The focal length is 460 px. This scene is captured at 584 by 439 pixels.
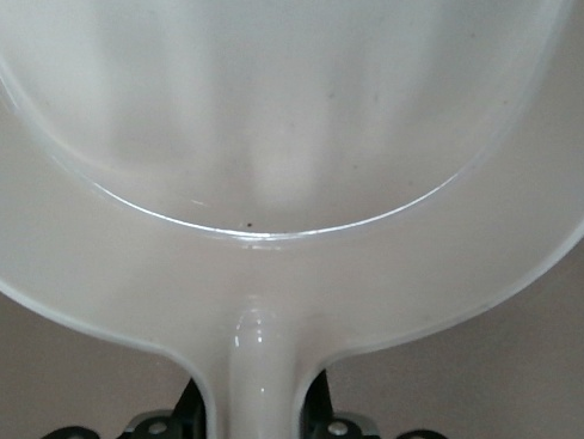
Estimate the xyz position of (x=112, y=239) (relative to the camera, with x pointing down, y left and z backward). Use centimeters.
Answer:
(0.8, 6.8, -17.4)

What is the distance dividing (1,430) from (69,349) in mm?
71

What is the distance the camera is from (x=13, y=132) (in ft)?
0.562

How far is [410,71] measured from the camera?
175 mm

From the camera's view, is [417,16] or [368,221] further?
[368,221]

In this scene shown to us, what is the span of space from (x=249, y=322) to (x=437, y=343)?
0.336ft

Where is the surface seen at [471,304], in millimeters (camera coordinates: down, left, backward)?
(28, -58, -149)

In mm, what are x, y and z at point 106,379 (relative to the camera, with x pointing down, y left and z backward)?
(81, 93, -229)

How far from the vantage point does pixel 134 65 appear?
176mm

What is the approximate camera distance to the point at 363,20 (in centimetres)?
17.0

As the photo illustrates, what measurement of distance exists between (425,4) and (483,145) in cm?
5.6

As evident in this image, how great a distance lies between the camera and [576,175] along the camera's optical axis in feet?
0.494

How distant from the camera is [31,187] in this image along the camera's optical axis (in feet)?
0.545

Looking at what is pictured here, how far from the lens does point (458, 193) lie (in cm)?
18.1

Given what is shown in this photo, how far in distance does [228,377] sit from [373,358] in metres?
0.095

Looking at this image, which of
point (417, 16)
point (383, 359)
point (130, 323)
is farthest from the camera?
point (383, 359)

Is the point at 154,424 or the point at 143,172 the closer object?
the point at 154,424

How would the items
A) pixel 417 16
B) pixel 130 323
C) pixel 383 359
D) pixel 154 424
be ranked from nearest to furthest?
pixel 154 424
pixel 130 323
pixel 417 16
pixel 383 359

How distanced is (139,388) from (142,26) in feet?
0.551

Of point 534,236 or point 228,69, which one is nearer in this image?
point 534,236

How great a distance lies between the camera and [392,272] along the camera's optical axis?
17.2 centimetres

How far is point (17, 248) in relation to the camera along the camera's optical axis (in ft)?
0.482

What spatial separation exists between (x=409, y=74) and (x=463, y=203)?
0.174ft
